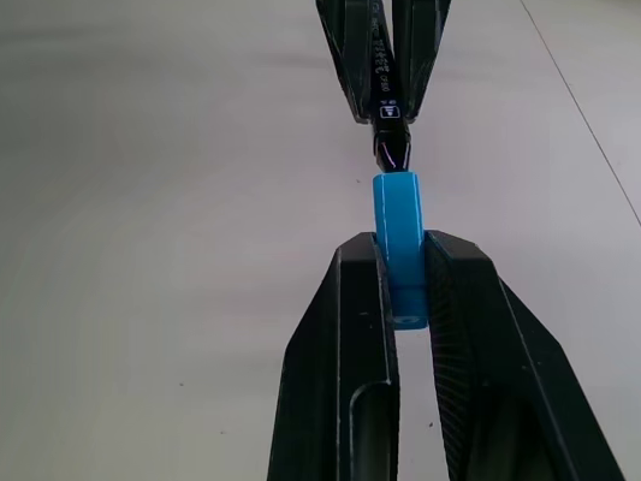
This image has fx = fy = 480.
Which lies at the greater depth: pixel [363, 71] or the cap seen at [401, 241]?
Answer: pixel [363, 71]
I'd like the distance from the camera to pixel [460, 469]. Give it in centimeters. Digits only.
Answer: 6.7
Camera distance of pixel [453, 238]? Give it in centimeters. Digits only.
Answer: 9.1
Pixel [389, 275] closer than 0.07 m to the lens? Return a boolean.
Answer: False
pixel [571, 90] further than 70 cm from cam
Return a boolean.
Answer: False
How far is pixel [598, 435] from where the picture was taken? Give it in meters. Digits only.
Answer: 0.057
